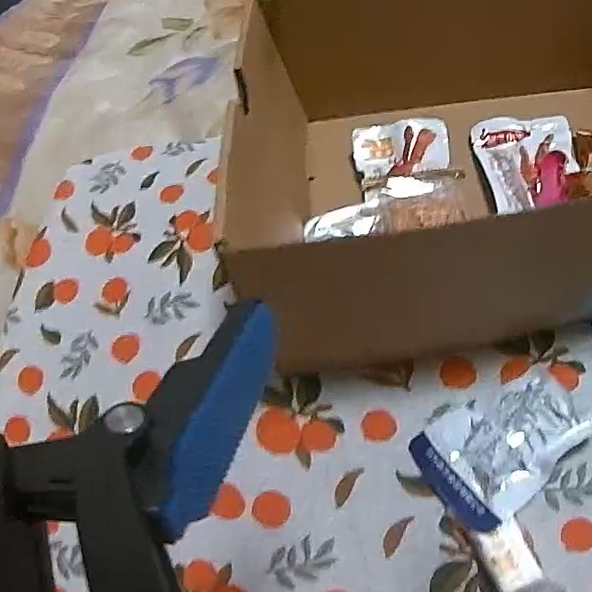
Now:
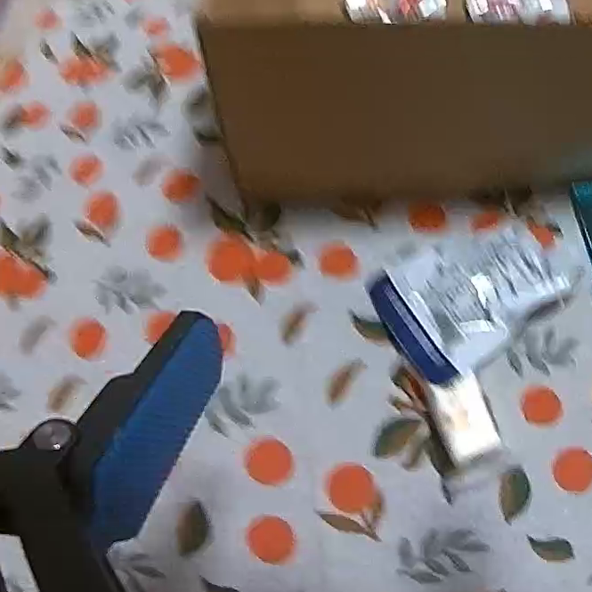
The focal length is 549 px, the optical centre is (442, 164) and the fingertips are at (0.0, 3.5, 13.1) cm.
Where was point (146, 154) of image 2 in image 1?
[179, 327]
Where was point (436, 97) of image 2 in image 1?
[454, 281]
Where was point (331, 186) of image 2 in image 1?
[364, 356]
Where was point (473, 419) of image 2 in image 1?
[517, 558]
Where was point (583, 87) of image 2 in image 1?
out of view
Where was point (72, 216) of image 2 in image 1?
[118, 394]
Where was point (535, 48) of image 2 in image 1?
[544, 226]
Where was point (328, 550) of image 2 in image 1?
out of view
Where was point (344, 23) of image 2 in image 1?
[359, 234]
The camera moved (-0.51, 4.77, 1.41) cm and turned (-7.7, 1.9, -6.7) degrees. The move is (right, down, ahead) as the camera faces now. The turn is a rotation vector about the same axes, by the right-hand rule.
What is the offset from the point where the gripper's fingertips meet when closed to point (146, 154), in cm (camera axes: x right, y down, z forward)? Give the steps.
In image 1: (179, 327)
Lens distortion: too large to triangulate
Depth by eye ≈ 29.1 cm
Right of the camera ≈ -17.5 cm
Down from the camera ≈ -0.6 cm
Offset = (right, down, depth) − fingertips = (-17.5, -0.6, 29.1) − (0.0, 3.5, 13.1) = (-17.5, -4.1, 16.0) cm
Between the fingers? no
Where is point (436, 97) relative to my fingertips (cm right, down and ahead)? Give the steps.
In image 1: (454, 281)
Lens distortion: small
Without the rotation = (454, 281) rotated by (7.7, -1.9, 6.7) degrees = (427, 205)
Shift in y = 205 − 97 = 108 px
Pixels from centre = 205 − 164 = 41 px
Depth = (focal length × move down − pixels from centre × move ahead) / shift = (549 × 4.77 − 41 × 1.41) / 108 = (2618.73 − 57.81) / 108 = 2560.92 / 108 = 23.7 cm
Right of the camera = (x − centre x) × depth / focal length = (436 − 442) × 23.7 / 549 = -0.3 cm
Down from the camera = (y − centre y) × depth / focal length = (97 − 164) × 23.7 / 549 = -2.9 cm
Offset = (right, down, depth) − fingertips = (-0.3, -2.9, 23.7) − (0.0, 3.5, 13.1) = (-0.3, -6.4, 10.6) cm
Between the fingers? no
